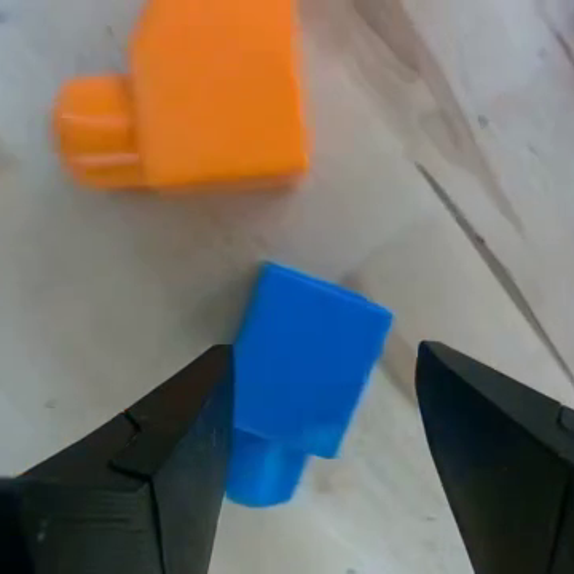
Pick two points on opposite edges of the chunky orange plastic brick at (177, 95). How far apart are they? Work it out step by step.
True span: about 5.6 cm
Endpoints: (55, 99), (301, 92)
Span in pixels = sqrt((301 - 55)^2 + (99 - 92)^2) = 246 px
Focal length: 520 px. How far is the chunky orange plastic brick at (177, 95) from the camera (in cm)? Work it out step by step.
Depth = focal length * true span / span in pixels = 520 * 5.6 / 246 = 11.8 cm
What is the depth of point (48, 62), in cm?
14.0
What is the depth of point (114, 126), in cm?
11.7
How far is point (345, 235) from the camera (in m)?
0.15
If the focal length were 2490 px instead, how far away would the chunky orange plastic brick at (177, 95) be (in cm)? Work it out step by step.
Depth = focal length * true span / span in pixels = 2490 * 5.6 / 246 = 56.7 cm
